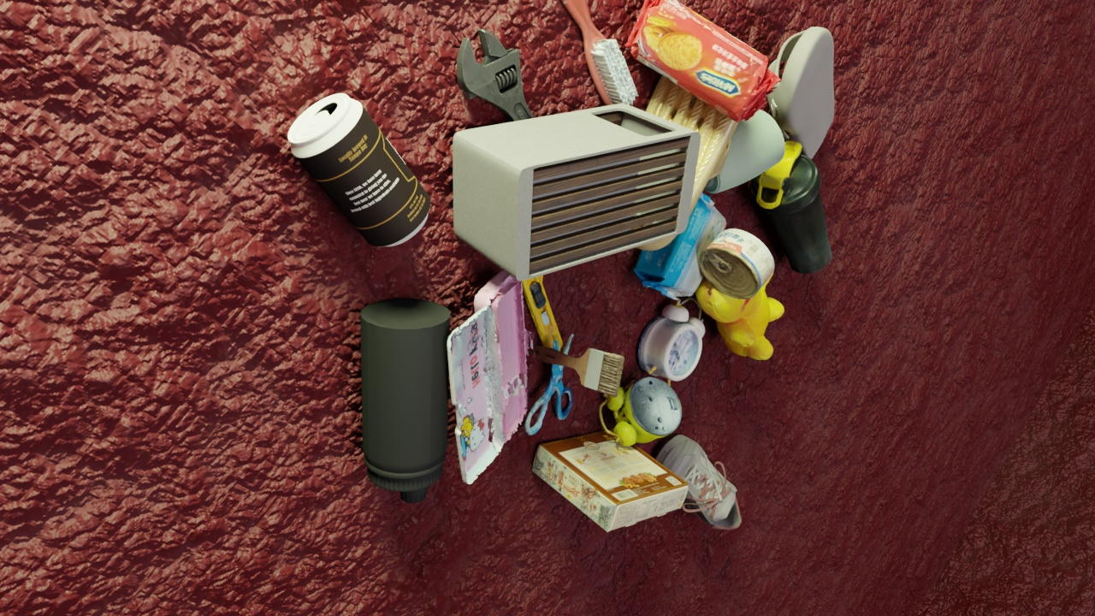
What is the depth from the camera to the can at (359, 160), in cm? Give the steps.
Opposite edges: (309, 106), (413, 236)
Actual size across the view ≈ 14.7 cm
Apparent size = √((413 - 309)² + (236 - 106)²) = 166 px
Focal length ≈ 780 px
Depth = focal length × actual size / apparent size = 780 × 14.7 / 166 = 69.1 cm
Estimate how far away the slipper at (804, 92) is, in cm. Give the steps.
Opposite edges: (810, 27), (810, 158)
Actual size across the view ≈ 18.3 cm
Apparent size = 158 - 27 = 131 px
Depth = focal length × actual size / apparent size = 780 × 18.3 / 131 = 109.0 cm
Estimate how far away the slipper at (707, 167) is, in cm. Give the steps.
Opposite edges: (696, 97), (647, 250)
Actual size across the view ≈ 19.5 cm
Apparent size = √((696 - 647)² + (250 - 97)²) = 161 px
Depth = focal length × actual size / apparent size = 780 × 19.5 / 161 = 94.5 cm
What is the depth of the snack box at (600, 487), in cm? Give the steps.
Opposite edges: (532, 466), (687, 490)
Actual size across the view ≈ 20.2 cm
Apparent size = √((687 - 532)² + (490 - 466)²) = 157 px
Depth = focal length × actual size / apparent size = 780 × 20.2 / 157 = 100.4 cm
